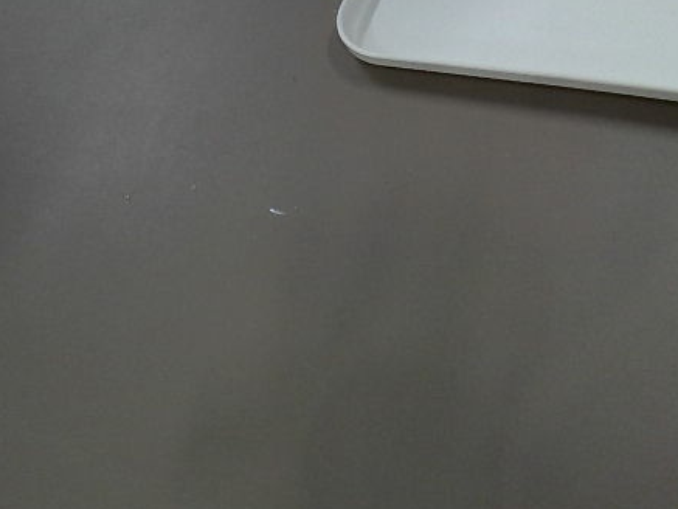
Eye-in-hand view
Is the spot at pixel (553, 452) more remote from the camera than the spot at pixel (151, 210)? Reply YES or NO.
NO
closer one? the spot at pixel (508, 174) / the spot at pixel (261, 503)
the spot at pixel (261, 503)
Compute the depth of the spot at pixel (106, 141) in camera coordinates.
40.8 centimeters
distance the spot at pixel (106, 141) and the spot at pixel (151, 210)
6.3 centimeters
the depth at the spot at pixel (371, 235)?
33.7 centimeters
